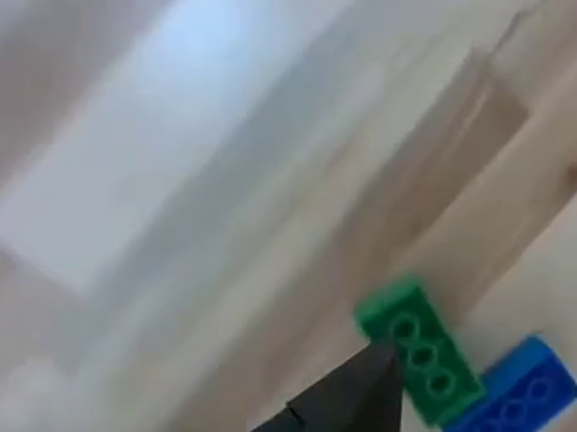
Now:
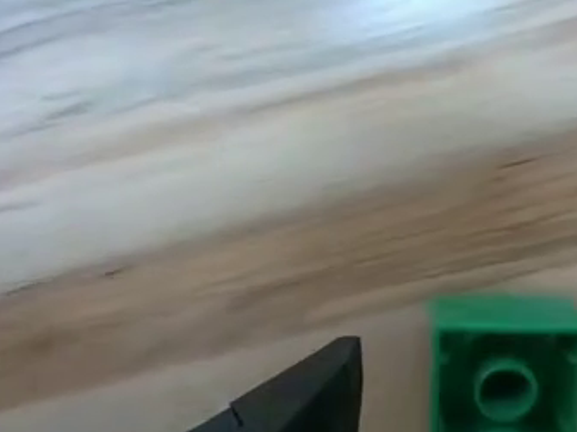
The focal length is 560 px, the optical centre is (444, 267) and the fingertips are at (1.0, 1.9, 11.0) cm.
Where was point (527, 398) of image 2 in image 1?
[415, 329]
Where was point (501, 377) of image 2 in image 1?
[400, 325]
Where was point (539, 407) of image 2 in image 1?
[425, 326]
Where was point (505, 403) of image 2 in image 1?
[409, 335]
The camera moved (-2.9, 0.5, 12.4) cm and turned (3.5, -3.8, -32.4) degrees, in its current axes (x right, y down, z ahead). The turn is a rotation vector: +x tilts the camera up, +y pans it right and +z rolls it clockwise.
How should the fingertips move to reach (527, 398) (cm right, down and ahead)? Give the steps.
Match in image 1: (415, 329)
Lens distortion: small
Corrected for the turn = (415, 329) rotated by (-3.5, 3.8, 32.4) degrees = (412, 347)
Disparity in x = 412 − 527 = -115 px
Pixels from centre = 412 − 444 = -32 px
Depth = (focal length × move right − pixels from centre × move ahead) ÷ disparity = (560 × (-2.9) − (-32) × 12.4) ÷ (-115) = (-1624 − (-396.8)) ÷ (-115) = -1227.2 ÷ (-115) = 10.7 cm
Right of the camera = (x − centre x) × depth ÷ focal length = (527 − 444) × 10.7 ÷ 560 = 1.6 cm
Down from the camera = (y − centre y) × depth ÷ focal length = (398 − 267) × 10.7 ÷ 560 = 2.5 cm
Offset = (right, down, depth) − fingertips = (1.6, 2.5, 10.7) − (1.0, 1.9, 11.0) = (0.6, 0.6, -0.3) cm
Is that point where the fingertips would close? yes
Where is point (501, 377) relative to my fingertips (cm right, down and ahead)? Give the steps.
Match in image 1: (400, 325)
Lens distortion: small
Corrected for the turn = (400, 325) rotated by (-3.5, 3.8, 32.4) degrees = (401, 335)
Disparity in x = 401 − 501 = -100 px
Pixels from centre = 401 − 444 = -43 px
Depth = (focal length × move right − pixels from centre × move ahead) ÷ disparity = (560 × (-2.9) − (-43) × 12.4) ÷ (-100) = (-1624 − (-533.2)) ÷ (-100) = -1090.8 ÷ (-100) = 10.9 cm
Right of the camera = (x − centre x) × depth ÷ focal length = (501 − 444) × 10.9 ÷ 560 = 1.1 cm
Down from the camera = (y − centre y) × depth ÷ focal length = (377 − 267) × 10.9 ÷ 560 = 2.1 cm
Offset = (right, down, depth) − fingertips = (1.1, 2.1, 10.9) − (1.0, 1.9, 11.0) = (0.1, 0.2, -0.1) cm
Is that point where the fingertips would close? yes
